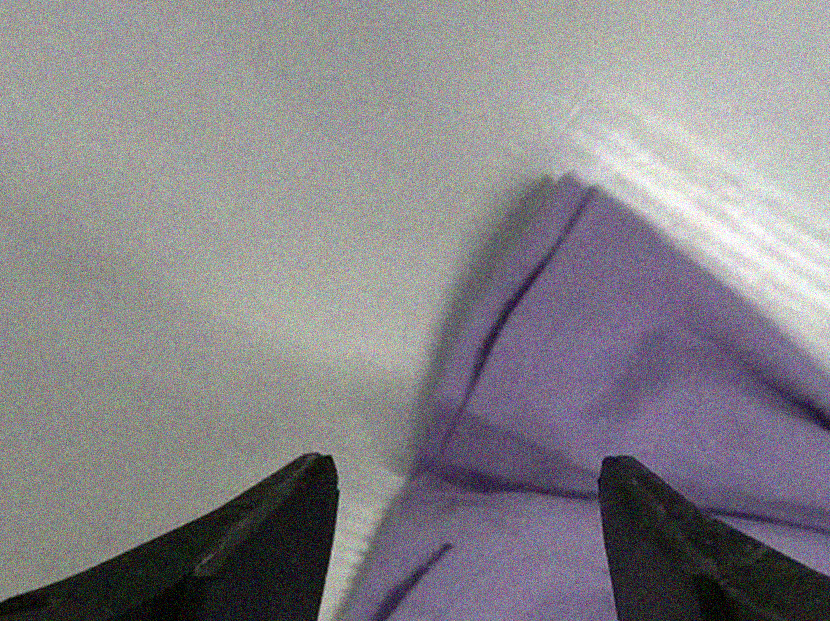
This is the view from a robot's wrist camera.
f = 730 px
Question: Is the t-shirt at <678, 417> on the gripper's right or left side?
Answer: right

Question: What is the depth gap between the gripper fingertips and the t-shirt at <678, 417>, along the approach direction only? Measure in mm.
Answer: 45 millimeters

